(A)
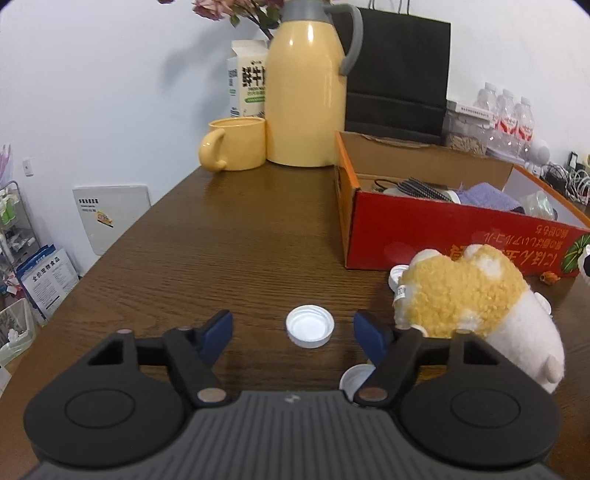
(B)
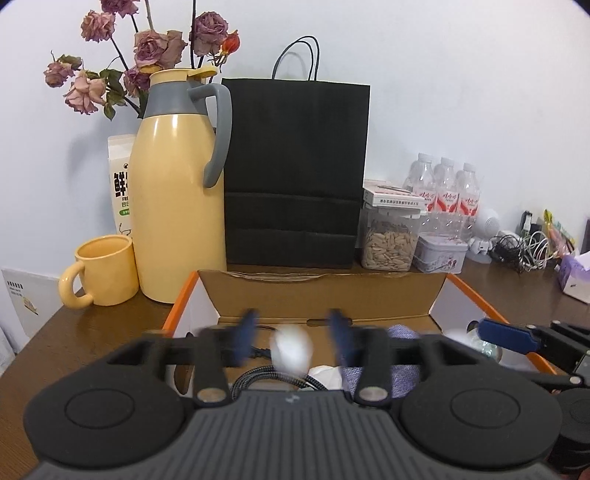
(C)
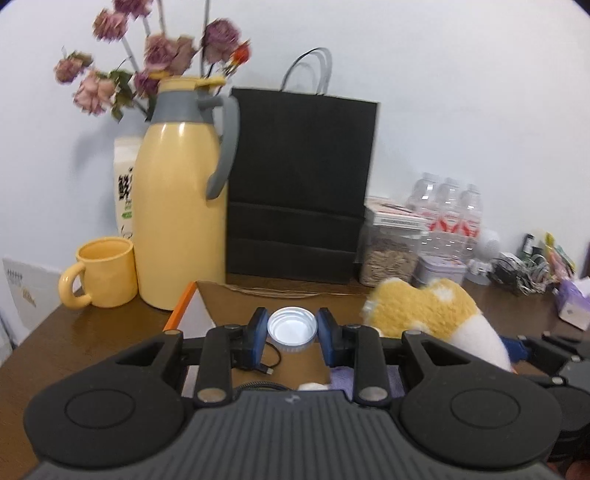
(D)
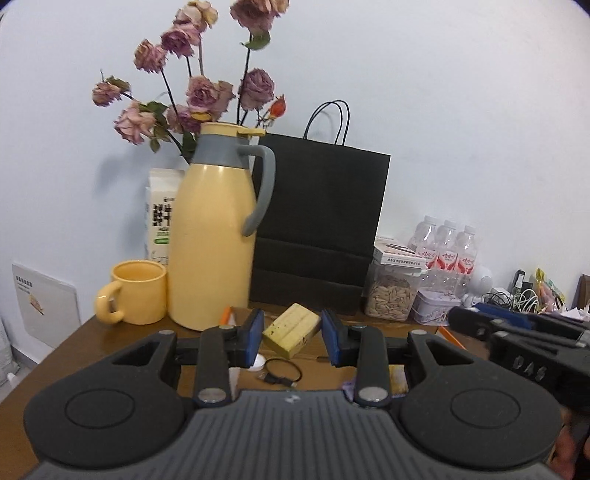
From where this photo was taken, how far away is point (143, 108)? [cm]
36.4 centimeters
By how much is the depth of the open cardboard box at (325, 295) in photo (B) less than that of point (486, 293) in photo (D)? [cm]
28.6 centimeters
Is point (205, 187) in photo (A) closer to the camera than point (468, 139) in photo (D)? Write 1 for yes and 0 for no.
1
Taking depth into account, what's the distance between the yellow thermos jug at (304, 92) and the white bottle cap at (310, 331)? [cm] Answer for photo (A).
35.5 centimeters
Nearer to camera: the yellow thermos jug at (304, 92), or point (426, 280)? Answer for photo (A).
point (426, 280)
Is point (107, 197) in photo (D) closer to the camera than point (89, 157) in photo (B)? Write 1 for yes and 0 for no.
0
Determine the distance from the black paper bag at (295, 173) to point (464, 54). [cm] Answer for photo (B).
53.3 centimeters
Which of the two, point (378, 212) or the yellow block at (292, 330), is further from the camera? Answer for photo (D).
point (378, 212)
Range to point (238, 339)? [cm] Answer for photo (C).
10.1 centimeters
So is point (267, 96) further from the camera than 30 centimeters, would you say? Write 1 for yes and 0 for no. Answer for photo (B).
1
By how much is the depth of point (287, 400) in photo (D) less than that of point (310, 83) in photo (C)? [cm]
42.7 centimeters
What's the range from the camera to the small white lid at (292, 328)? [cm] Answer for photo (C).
14.0 centimeters
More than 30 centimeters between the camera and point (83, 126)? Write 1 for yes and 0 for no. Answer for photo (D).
1
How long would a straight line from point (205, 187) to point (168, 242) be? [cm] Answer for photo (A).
14.3 centimeters
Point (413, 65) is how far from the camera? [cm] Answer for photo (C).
46.4 centimeters
